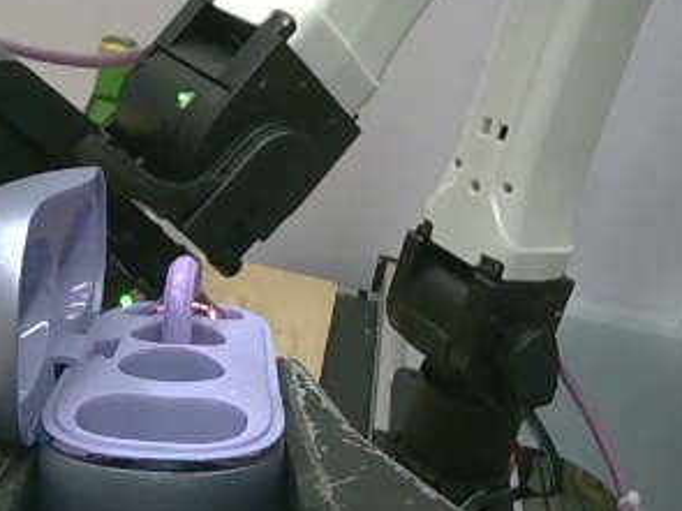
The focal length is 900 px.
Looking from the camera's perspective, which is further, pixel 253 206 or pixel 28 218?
pixel 253 206

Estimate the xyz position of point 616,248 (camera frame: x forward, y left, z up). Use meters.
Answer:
(0.790, -0.228, 0.006)

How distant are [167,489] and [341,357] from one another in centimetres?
56.8

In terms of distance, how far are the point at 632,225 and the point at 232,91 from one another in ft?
1.804

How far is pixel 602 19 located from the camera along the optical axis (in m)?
0.416

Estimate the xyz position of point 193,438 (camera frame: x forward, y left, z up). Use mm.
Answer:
(110, 18, -22)

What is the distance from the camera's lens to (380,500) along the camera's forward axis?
86 mm

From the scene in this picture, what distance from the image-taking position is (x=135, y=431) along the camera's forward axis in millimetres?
109

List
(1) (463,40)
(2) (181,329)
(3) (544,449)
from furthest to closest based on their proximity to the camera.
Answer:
(1) (463,40) → (3) (544,449) → (2) (181,329)

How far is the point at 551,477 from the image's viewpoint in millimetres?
550

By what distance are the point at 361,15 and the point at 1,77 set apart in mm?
131

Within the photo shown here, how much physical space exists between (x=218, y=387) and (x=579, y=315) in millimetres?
705

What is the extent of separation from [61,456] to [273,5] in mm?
248

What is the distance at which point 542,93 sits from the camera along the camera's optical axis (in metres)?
0.426

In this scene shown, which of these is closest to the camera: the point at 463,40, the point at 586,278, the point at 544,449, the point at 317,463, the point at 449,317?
the point at 317,463

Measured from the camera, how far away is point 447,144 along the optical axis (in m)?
0.770

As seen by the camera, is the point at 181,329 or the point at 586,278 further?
the point at 586,278

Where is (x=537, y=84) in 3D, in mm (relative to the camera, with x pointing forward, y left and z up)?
(426, -89, 79)

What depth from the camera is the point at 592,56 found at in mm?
423

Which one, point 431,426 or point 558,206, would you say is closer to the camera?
point 558,206

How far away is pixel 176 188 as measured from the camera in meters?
0.301

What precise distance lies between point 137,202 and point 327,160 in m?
0.074

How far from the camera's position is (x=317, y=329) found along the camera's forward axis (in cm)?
68.9
